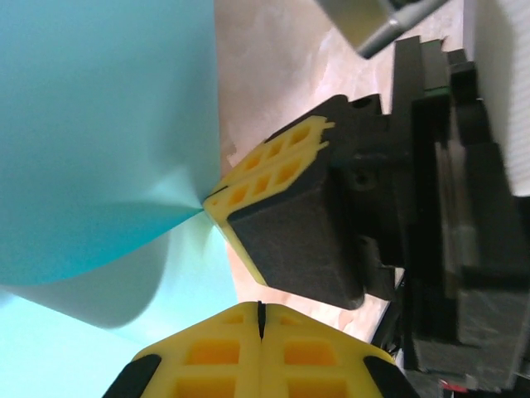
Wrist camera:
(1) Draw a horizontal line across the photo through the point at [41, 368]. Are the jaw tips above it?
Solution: Yes.
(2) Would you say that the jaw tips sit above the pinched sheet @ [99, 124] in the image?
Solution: No.
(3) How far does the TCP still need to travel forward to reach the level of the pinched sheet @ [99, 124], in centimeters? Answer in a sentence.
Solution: Along where the gripper points, the separation between its tips and the pinched sheet @ [99, 124] is 3.5 centimeters.
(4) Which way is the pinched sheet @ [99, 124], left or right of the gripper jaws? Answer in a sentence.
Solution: Relative to the gripper, the pinched sheet @ [99, 124] is on the left.
